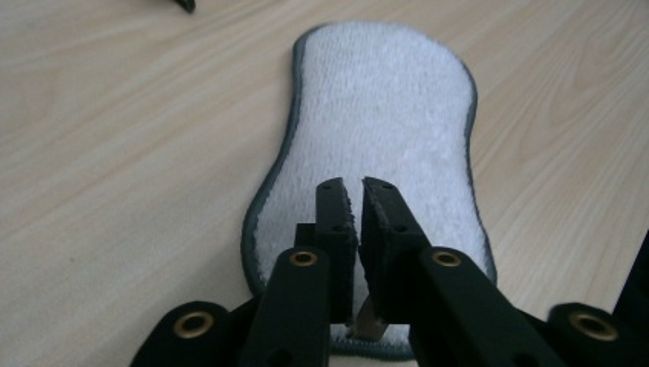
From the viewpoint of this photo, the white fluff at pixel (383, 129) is 0.159 metres away.
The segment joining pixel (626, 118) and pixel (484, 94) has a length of 0.098 metres.
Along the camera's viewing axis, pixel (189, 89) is 0.162 metres out.
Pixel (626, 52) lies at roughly 0.241 metres from the camera.
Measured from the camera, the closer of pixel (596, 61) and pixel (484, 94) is pixel (484, 94).
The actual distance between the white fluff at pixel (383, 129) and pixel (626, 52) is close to 0.220 metres.
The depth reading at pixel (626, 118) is 0.209 metres.
